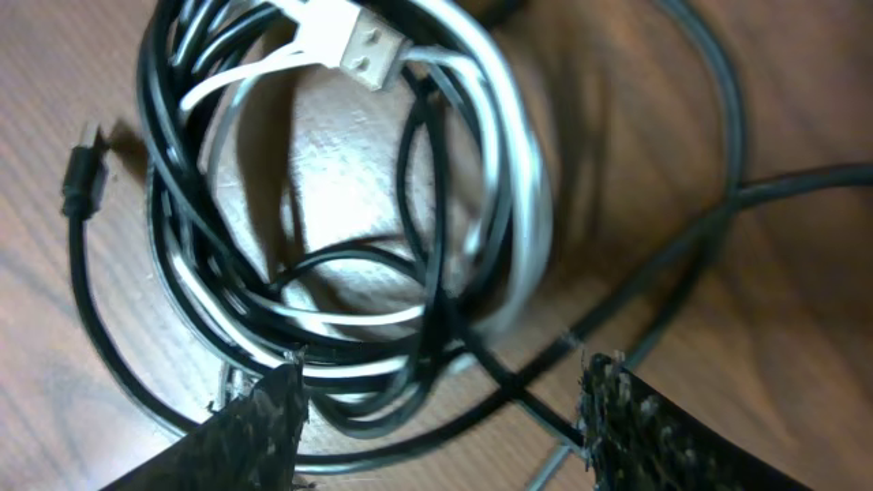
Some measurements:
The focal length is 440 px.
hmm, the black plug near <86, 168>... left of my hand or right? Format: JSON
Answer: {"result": "left"}
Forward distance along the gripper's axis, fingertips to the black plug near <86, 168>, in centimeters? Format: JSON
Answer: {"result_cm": 7.2}
